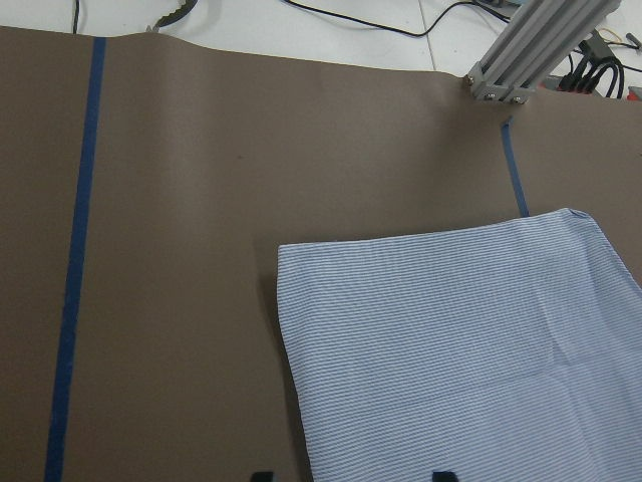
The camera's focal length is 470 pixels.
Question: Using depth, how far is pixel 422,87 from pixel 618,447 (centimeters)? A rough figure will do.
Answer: 38 cm

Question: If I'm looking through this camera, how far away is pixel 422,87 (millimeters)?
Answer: 489 mm

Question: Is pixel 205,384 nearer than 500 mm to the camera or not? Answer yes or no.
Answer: Yes

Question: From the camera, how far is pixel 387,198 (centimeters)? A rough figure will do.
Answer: 43 cm

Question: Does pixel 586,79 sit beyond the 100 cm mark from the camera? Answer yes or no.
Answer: No

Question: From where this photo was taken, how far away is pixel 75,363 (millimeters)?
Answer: 311 mm

